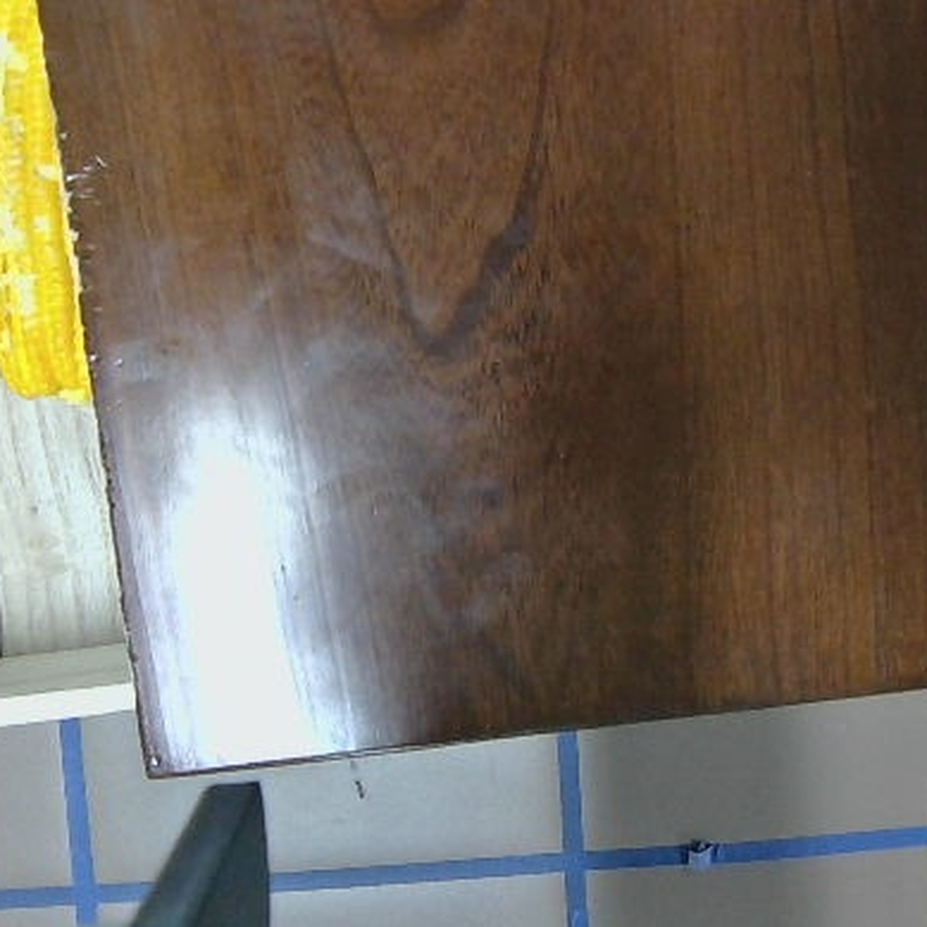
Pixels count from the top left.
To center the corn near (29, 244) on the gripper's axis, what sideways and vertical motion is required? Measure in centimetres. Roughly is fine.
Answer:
Left 17 centimetres and up 9 centimetres
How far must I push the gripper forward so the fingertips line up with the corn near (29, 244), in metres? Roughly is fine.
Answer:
0.21 metres
